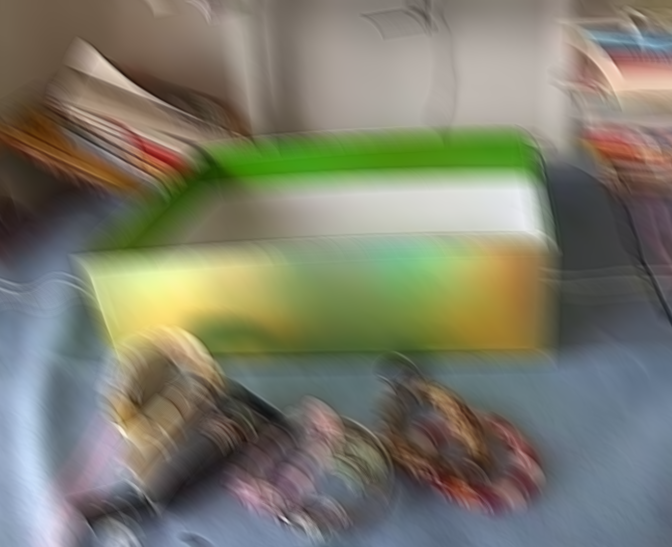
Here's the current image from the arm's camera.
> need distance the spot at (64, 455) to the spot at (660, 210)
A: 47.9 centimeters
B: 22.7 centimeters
A
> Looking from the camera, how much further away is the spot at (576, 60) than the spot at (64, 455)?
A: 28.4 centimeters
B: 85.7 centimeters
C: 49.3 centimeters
A
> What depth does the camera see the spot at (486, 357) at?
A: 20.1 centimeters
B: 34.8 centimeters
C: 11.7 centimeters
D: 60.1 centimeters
B
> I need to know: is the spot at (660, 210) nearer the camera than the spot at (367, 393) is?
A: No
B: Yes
A
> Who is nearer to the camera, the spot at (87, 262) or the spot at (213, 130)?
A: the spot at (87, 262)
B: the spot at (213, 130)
A
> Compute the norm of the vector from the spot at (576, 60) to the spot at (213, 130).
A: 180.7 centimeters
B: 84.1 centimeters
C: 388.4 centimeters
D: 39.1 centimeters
D
